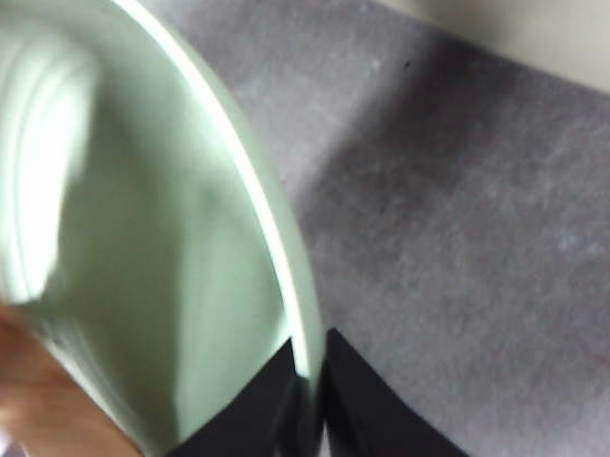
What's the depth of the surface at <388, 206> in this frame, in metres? Approximately 0.295 m.
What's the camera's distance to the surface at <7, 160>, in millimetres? Roughly 206 mm from the viewpoint.
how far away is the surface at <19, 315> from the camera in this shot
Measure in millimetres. 220 mm, roughly.
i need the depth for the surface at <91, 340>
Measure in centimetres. Somewhere near 20.7 cm.
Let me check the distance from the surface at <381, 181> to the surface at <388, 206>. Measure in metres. That's roughly 0.017 m.
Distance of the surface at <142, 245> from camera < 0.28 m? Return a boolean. true
